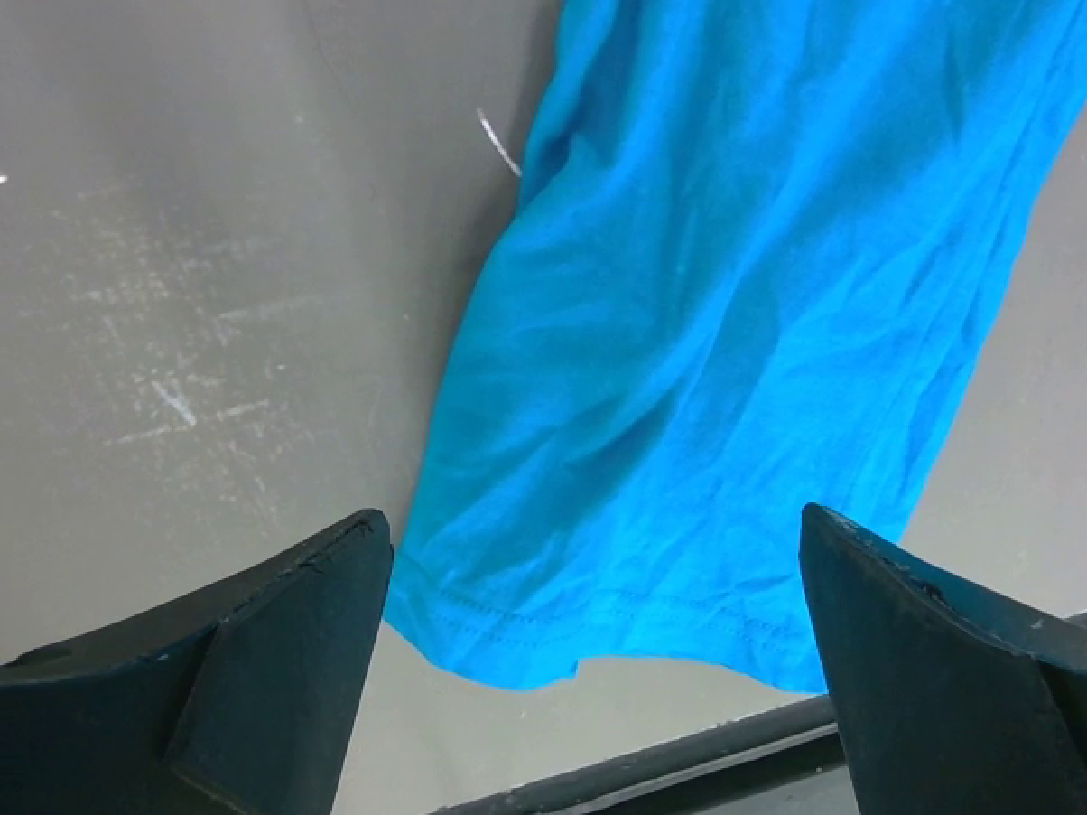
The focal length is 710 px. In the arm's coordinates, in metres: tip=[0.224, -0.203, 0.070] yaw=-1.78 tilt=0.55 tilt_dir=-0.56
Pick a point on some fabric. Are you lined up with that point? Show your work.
Fabric: pixel (744, 279)
Spot straight below the gripper: (566, 467)
Offset right in the image ≈ 0.050 m
Offset up in the image ≈ 0.044 m
Image right, in the arm's axes = (cos(yaw), sin(yaw)) = (cos(-1.78), sin(-1.78)) = (-0.208, -0.978)
Image up, in the arm's axes = (-sin(yaw), cos(yaw)) = (0.978, -0.208)
Move = offset right * image right + offset up * image up = 0.050 * (-0.208, -0.978) + 0.044 * (0.978, -0.208) = (0.033, -0.058) m
Target = tip + move = (0.224, -0.203) + (0.033, -0.058) = (0.257, -0.261) m
Distance to move = sqrt(0.033^2 + (-0.058)^2) = 0.067 m
Lined up (within 0.02 m)? 0.067 >= 0.02, so no
